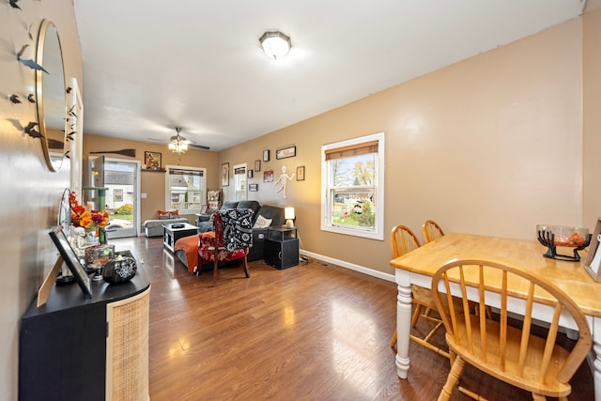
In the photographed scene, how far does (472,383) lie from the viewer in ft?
4.63

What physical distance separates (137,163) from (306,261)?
5.44m

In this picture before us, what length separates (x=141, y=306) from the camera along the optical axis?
108cm

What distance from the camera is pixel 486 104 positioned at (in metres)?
2.26

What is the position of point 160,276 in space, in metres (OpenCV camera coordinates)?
(-1.98, 1.07, 3.17)

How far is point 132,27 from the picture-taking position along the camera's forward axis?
1.98 m

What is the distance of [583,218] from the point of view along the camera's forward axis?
5.98 ft

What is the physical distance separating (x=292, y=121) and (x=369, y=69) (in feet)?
6.76

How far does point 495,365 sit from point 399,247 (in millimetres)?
1036

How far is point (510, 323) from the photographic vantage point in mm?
2109

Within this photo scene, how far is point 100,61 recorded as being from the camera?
8.14ft

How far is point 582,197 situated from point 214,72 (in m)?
3.75

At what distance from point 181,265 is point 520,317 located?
4.33 meters

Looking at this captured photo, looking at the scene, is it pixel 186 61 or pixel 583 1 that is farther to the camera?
pixel 186 61

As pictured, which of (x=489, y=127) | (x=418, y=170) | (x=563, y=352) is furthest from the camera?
(x=418, y=170)

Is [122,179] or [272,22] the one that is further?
[122,179]

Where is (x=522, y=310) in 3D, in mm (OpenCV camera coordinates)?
(1002, 496, 1015)

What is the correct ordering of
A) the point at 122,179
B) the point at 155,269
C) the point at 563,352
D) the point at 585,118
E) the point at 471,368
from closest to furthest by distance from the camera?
the point at 563,352 → the point at 471,368 → the point at 585,118 → the point at 155,269 → the point at 122,179

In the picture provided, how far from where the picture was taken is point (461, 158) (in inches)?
95.7

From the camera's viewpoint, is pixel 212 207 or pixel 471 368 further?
pixel 212 207

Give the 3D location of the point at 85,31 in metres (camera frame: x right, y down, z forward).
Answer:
(-1.93, -1.52, 2.02)

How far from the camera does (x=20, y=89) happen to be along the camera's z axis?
2.62 ft

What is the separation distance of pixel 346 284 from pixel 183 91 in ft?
11.4
